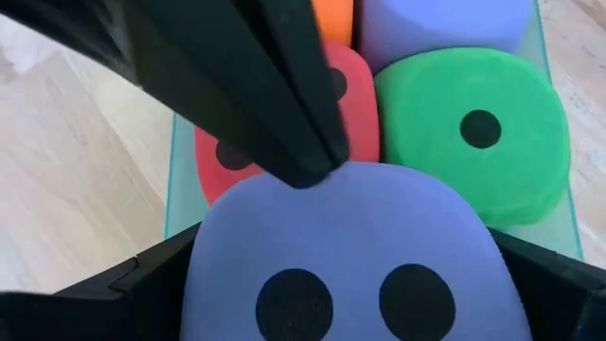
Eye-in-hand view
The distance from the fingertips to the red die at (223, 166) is 4.9 centimeters.
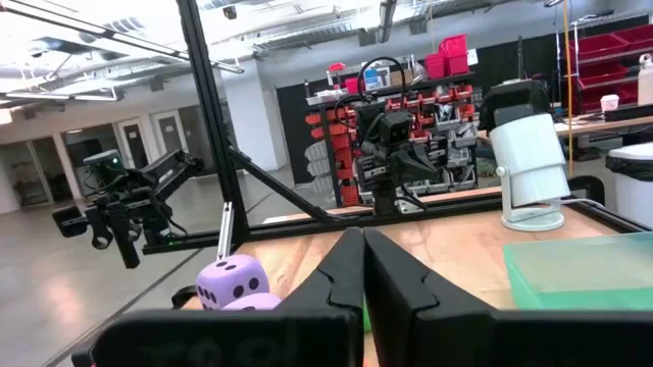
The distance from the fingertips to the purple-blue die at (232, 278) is 38.8 centimeters.
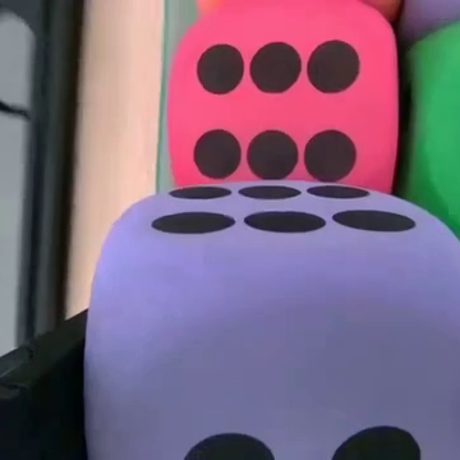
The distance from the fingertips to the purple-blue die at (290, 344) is 4.8 centimeters.
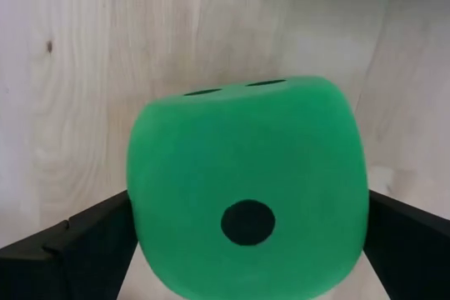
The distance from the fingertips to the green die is 4.0 centimeters.
